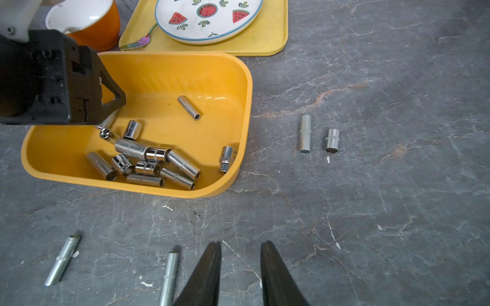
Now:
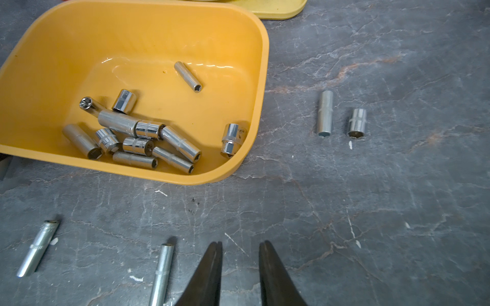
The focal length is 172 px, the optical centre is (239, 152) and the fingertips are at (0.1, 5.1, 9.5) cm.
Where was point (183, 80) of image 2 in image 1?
[185, 110]
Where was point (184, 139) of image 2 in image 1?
[186, 161]
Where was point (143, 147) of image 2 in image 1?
[152, 169]
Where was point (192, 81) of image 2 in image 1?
[192, 111]
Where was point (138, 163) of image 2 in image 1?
[148, 183]
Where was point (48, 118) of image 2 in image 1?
[73, 148]
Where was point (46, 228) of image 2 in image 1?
[69, 242]
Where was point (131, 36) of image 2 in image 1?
[143, 77]
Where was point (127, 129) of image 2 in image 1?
[139, 154]
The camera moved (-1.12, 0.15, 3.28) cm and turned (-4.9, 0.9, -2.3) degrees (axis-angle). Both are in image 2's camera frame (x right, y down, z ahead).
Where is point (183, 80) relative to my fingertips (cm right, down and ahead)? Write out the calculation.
Match in image 1: (185, 110)
Lens distortion: small, but non-square pixels can throw off triangulation
Depth by eye: about 21.8 cm
Right of the camera: about -7.1 cm
Down from the camera: about -8.6 cm
Offset = (right, down, depth) - fingertips = (-7.1, -8.6, 21.8) - (0.1, 5.1, 9.5) = (-7.2, -13.7, 12.3) cm
Between the fingers? no
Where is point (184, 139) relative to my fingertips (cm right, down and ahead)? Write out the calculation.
Match in image 1: (186, 161)
Lens distortion: small
Corrected for the turn = (186, 161) rotated by (4.9, -0.9, 2.3) degrees = (183, 144)
Disparity in y = 144 - 139 = 5 px, too small to triangulate
Depth by eye: about 18.2 cm
Right of the camera = (x - centre x) * depth / focal length = (184 - 239) * 18.2 / 172 = -5.8 cm
Down from the camera = (y - centre y) * depth / focal length = (139 - 152) * 18.2 / 172 = -1.4 cm
Offset = (right, down, depth) - fingertips = (-5.8, -1.4, 18.2) - (0.1, 5.1, 9.5) = (-5.9, -6.5, 8.7) cm
Between the fingers? no
